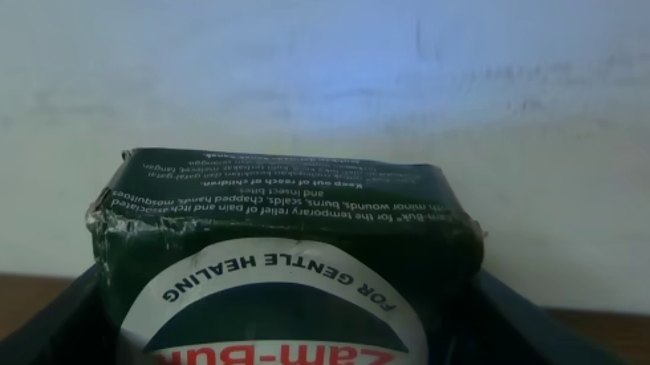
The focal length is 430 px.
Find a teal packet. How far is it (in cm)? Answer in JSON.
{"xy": [284, 260], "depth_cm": 6.4}
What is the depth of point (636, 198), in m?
0.190
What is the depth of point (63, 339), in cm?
6.2
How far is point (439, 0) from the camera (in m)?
0.167
